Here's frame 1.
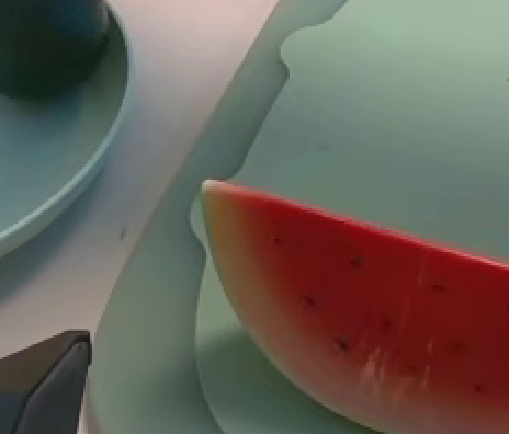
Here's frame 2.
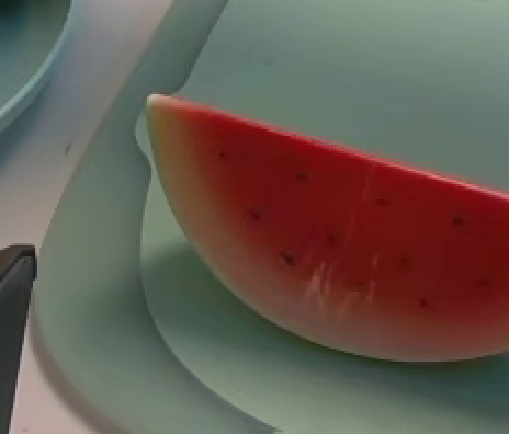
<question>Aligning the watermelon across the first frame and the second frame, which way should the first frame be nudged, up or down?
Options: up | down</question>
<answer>up</answer>
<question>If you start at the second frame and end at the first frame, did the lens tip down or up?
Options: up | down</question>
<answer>up</answer>
